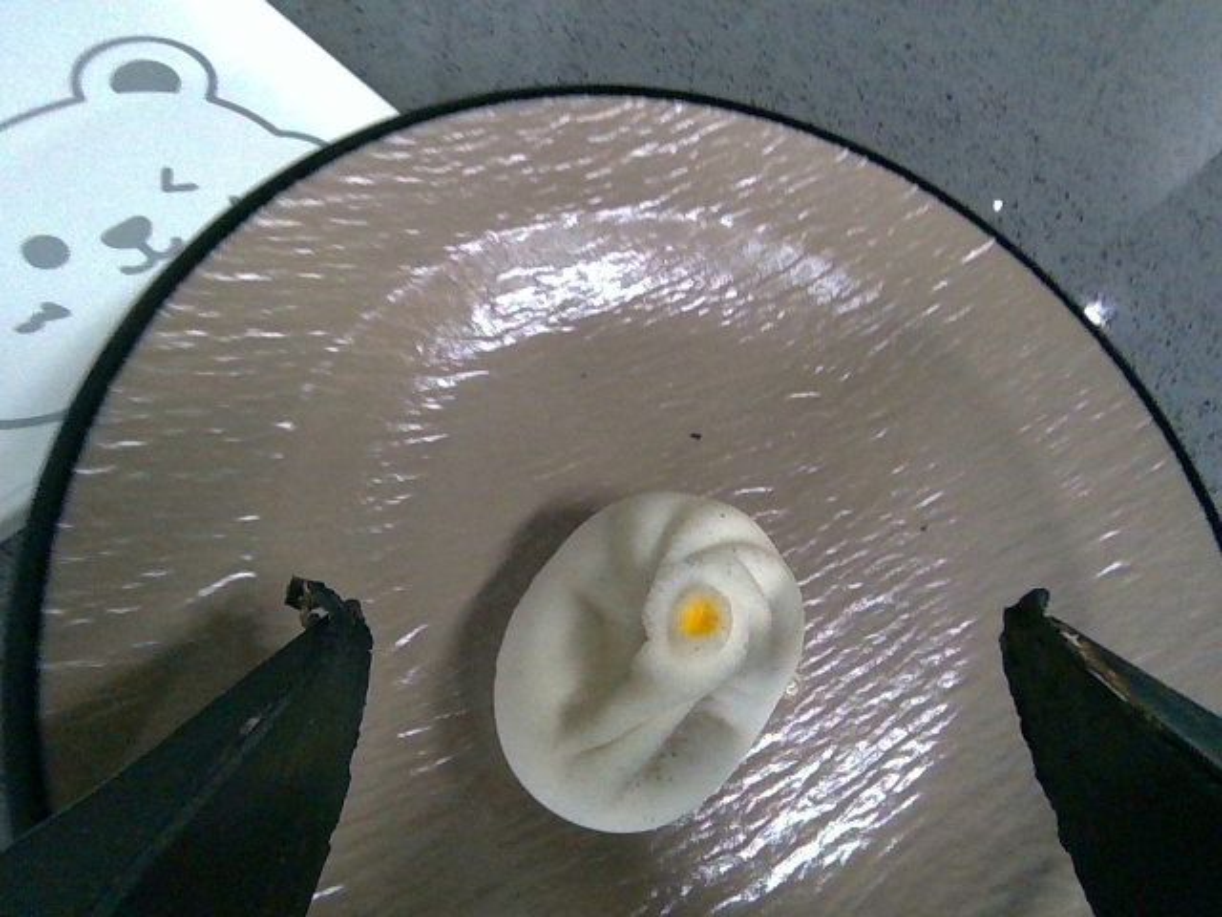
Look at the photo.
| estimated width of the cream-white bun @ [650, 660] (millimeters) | 44 |
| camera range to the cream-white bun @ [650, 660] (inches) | 4 |
